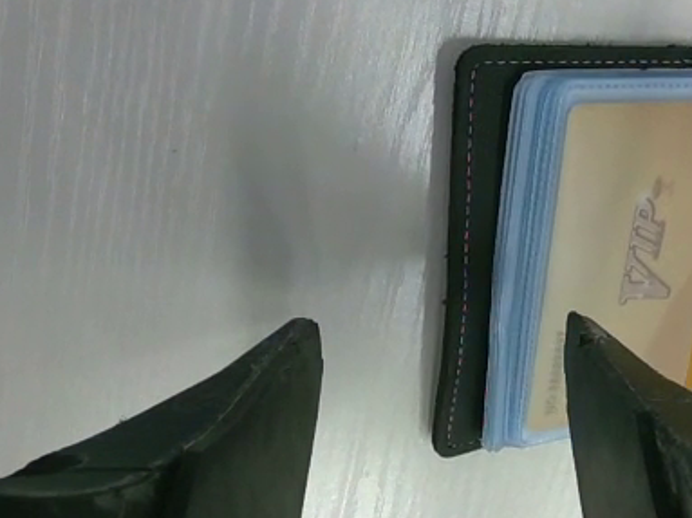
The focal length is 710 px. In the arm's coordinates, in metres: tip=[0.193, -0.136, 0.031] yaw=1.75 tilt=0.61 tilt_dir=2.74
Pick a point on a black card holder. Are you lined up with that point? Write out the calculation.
Black card holder: pixel (488, 71)
Where the gripper would land, going straight down: (411, 298)
Gap right in the image ≈ 0.015 m
Gap up in the image ≈ 0.052 m
Image right, in the arm's axes = (cos(yaw), sin(yaw)) = (cos(1.75), sin(1.75)) = (-0.178, 0.984)
Image up, in the arm's axes = (-sin(yaw), cos(yaw)) = (-0.984, -0.178)
Move = gap right · image right + gap up · image up = 0.015 · (-0.178, 0.984) + 0.052 · (-0.984, -0.178) = (-0.054, 0.006) m
New position = tip + move = (0.193, -0.136) + (-0.054, 0.006) = (0.139, -0.130) m
Length of the move = √((-0.054)² + 0.006²) = 0.054 m
Lined up (within 0.02 m)? 0.054 ≥ 0.02, so no
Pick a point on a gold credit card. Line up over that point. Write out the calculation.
Gold credit card: pixel (653, 175)
Where the gripper would land, going straight down: (411, 298)
Gap right in the image ≈ 0.056 m
Gap up in the image ≈ 0.027 m
Image right, in the arm's axes = (cos(yaw), sin(yaw)) = (cos(1.75), sin(1.75)) = (-0.178, 0.984)
Image up, in the arm's axes = (-sin(yaw), cos(yaw)) = (-0.984, -0.178)
Move = gap right · image right + gap up · image up = 0.056 · (-0.178, 0.984) + 0.027 · (-0.984, -0.178) = (-0.037, 0.050) m
New position = tip + move = (0.193, -0.136) + (-0.037, 0.050) = (0.156, -0.086) m
Length of the move = √((-0.037)² + 0.050²) = 0.062 m
Already lined up (within 0.02 m)? 0.062 ≥ 0.02, so no
